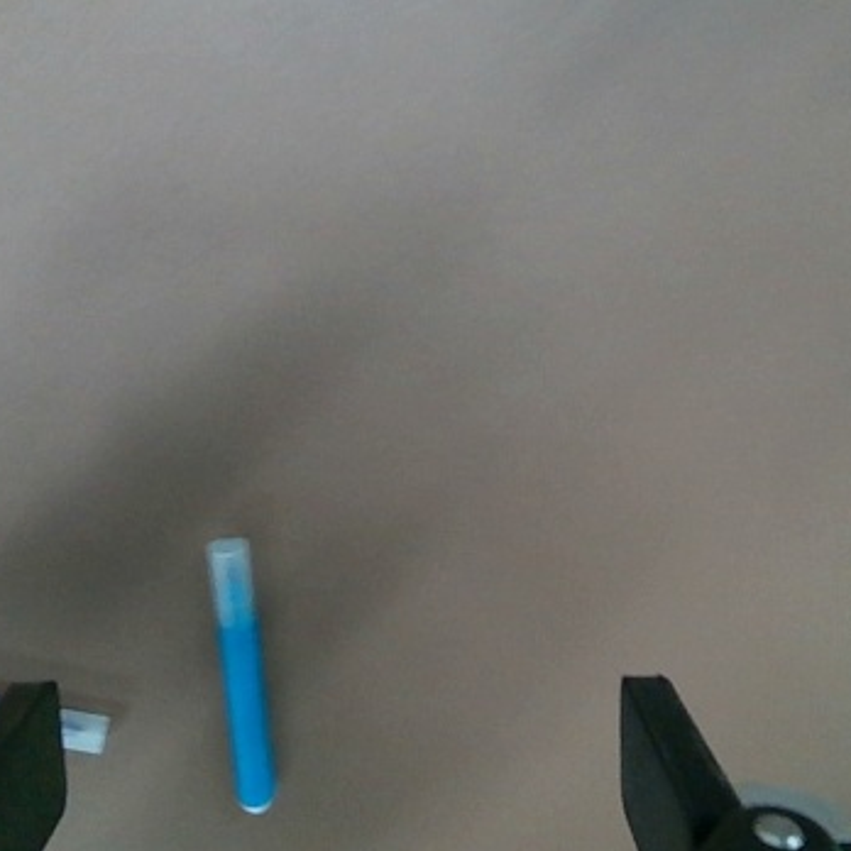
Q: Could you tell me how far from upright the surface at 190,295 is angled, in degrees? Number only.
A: 90
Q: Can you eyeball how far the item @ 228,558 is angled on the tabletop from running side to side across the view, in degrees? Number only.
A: 88
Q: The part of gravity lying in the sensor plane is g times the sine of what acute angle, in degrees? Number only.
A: 24
